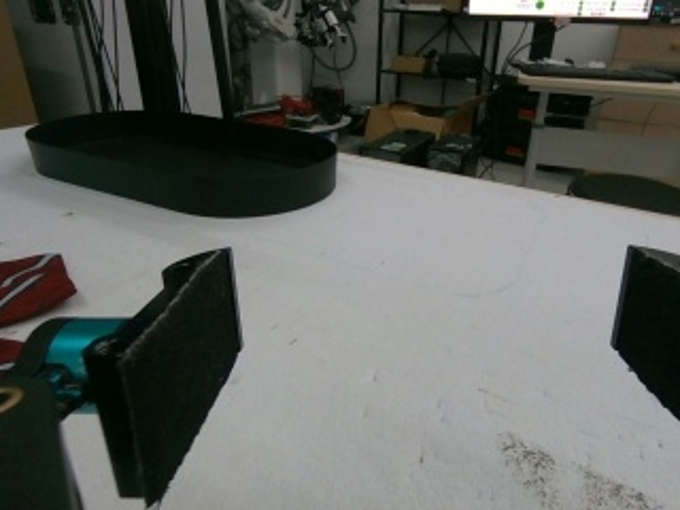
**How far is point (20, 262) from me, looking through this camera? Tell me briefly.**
About 10.2 in from the camera.

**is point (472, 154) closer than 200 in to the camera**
Yes

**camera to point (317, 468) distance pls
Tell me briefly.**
It's 6.0 in away.

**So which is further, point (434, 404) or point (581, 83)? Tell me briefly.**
That's point (581, 83).

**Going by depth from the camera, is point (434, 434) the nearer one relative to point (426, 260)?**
Yes

